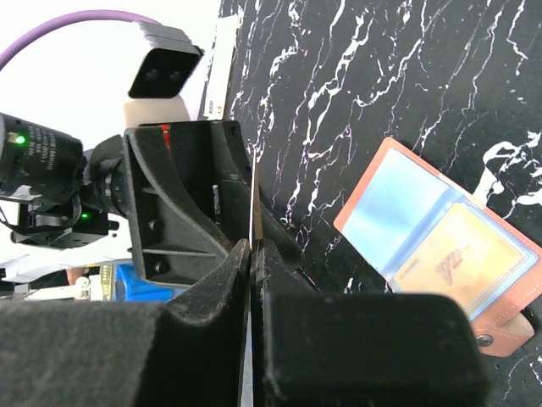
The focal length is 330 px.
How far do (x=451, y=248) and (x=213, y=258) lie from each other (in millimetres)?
172

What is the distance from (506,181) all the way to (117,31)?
0.629 metres

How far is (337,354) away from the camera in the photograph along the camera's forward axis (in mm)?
32

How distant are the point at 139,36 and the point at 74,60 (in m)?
0.491

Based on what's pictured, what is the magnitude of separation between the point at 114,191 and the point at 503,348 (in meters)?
0.293

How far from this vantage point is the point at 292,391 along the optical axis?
3.1cm

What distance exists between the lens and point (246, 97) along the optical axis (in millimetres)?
526

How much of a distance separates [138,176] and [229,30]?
0.470 metres

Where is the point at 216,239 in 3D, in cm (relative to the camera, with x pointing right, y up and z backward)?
(-3.2, -1.9, -19.5)

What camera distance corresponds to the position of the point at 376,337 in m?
0.032

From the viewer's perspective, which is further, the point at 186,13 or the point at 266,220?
the point at 186,13

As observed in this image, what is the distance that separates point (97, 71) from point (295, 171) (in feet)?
1.437

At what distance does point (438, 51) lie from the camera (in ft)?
0.868

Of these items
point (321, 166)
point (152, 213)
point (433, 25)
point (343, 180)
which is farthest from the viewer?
point (321, 166)

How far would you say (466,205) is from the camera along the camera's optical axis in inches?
9.23

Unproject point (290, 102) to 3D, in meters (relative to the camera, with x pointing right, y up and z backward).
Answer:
(0.025, 0.134, -0.429)

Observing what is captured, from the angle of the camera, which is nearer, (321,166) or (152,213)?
(152,213)

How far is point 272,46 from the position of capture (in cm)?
46.7

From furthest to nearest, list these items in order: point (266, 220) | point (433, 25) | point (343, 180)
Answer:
point (343, 180) > point (433, 25) > point (266, 220)

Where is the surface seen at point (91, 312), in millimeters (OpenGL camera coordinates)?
(-18, -11, -33)

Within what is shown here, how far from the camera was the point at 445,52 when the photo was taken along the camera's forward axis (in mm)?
259

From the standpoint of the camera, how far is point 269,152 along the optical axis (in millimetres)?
468

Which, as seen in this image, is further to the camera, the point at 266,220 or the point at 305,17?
the point at 305,17
